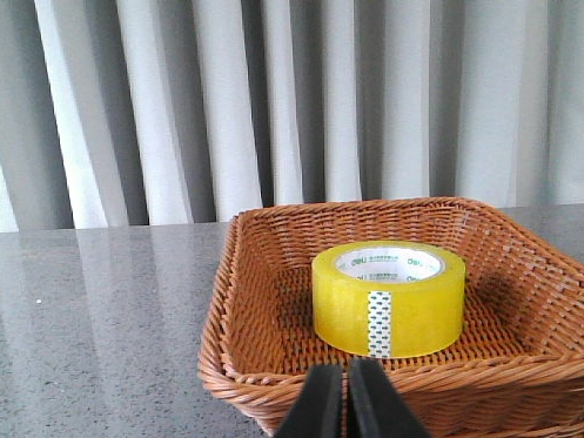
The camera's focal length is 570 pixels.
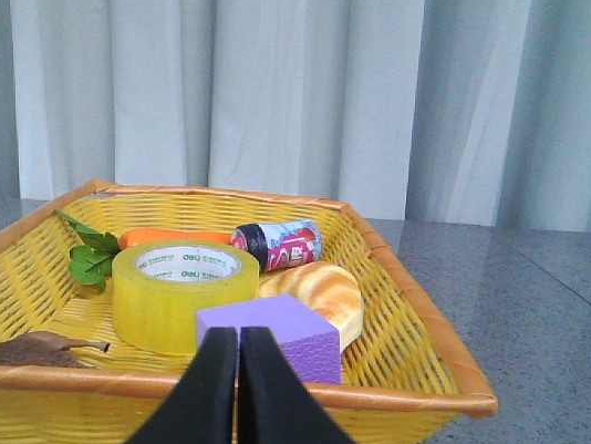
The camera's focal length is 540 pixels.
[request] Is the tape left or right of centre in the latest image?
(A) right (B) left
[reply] (B)
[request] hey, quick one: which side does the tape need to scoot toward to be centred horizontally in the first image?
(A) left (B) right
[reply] (A)
